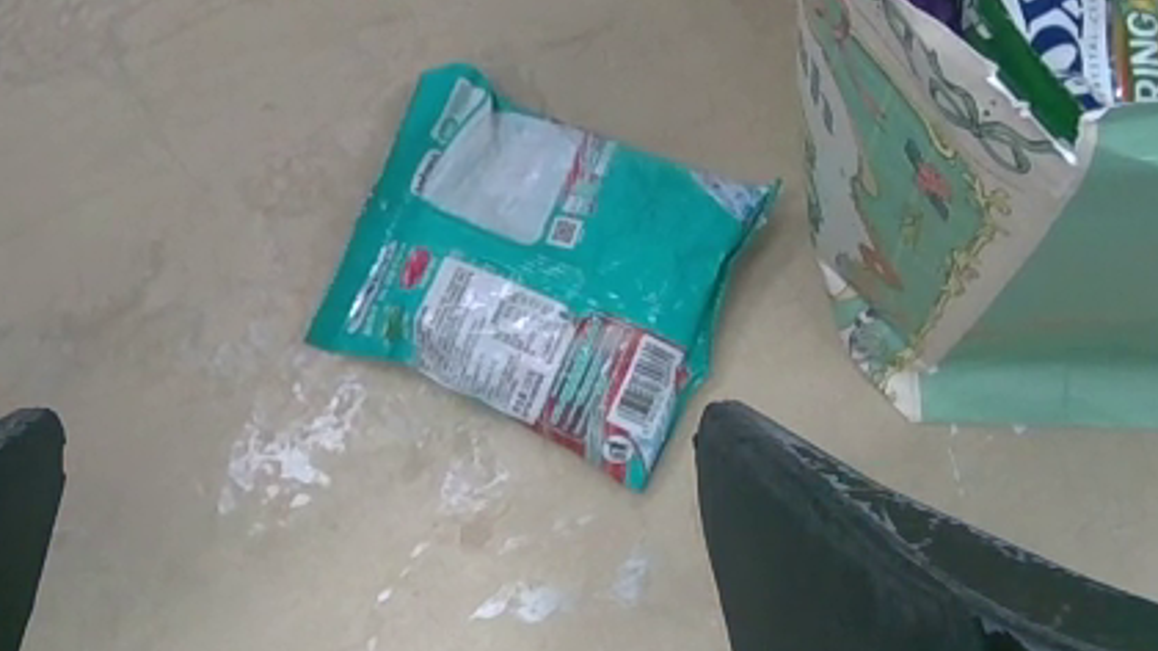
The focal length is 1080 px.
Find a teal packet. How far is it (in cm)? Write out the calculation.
Pixel: (541, 266)
Opposite edges: (377, 191), (711, 341)
Size in the image = √((711 - 377)² + (341 - 191)²) = 366 px
Real size ≈ 14.8 cm
Distance from the camera = focal length × real size / size in the image = 1080 × 14.8 / 366 = 43.7 cm
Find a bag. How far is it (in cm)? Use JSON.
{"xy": [1024, 274], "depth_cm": 25.7}
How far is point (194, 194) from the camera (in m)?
0.51
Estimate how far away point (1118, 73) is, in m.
0.31
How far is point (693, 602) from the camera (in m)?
0.40
